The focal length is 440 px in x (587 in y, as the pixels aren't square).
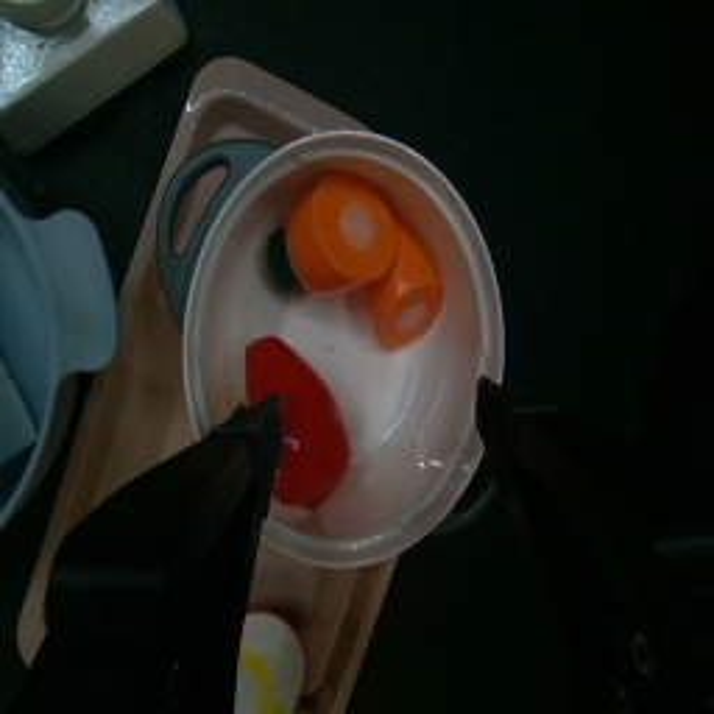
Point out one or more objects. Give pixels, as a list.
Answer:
- pot (475,280)

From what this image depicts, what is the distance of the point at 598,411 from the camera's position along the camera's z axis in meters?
0.25

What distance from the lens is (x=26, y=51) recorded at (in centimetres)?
15.4

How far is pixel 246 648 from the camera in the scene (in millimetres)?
186

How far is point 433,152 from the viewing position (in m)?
0.22

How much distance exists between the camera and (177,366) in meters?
0.19
